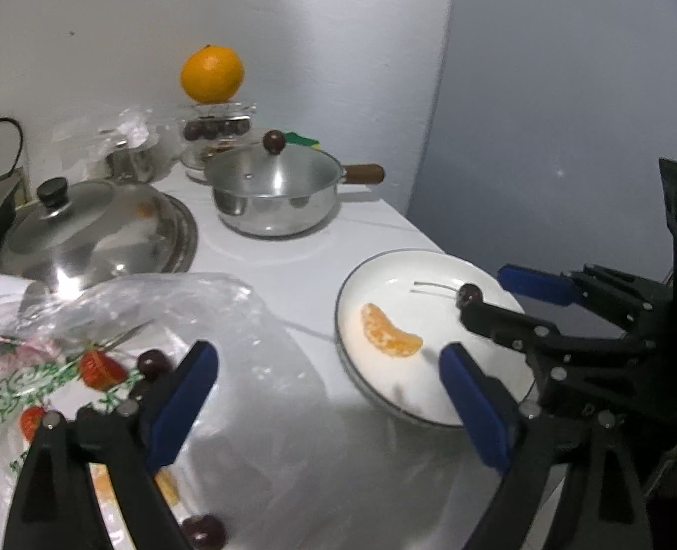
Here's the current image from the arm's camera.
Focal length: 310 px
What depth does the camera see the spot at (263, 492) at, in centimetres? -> ~15.0 centimetres
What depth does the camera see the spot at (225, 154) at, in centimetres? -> ~34.9 centimetres
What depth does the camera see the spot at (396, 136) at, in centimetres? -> ~72.3 centimetres
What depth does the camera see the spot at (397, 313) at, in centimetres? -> ~27.1 centimetres
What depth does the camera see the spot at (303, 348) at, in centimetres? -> ~24.1 centimetres
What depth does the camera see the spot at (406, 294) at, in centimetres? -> ~28.9 centimetres
